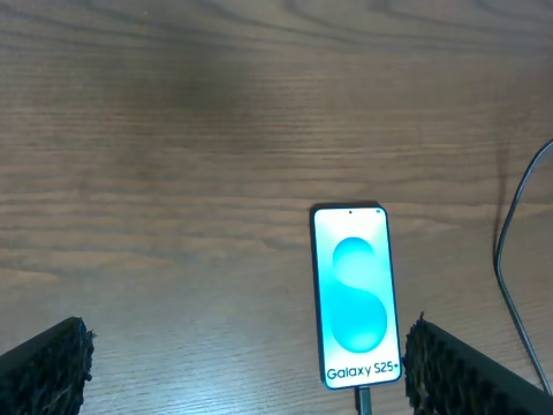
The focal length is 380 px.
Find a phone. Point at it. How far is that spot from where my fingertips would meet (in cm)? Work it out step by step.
Where the fingertips would meet: at (248, 340), depth ≈ 9.5 cm
Phone: at (349, 225), depth ≈ 34.1 cm
Forward = object depth - fingertip depth = 34.1 - 9.5 = 24.6 cm
Right of the fingertips ≈ 9.0 cm
Down from the fingertips ≈ -1.8 cm
Distance = √(forward² + right² + down²) = √(24.6² + 9.0² + (-1.8)²) = 26.3 cm
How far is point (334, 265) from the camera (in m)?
0.332
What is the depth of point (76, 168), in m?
0.302
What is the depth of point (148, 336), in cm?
29.6
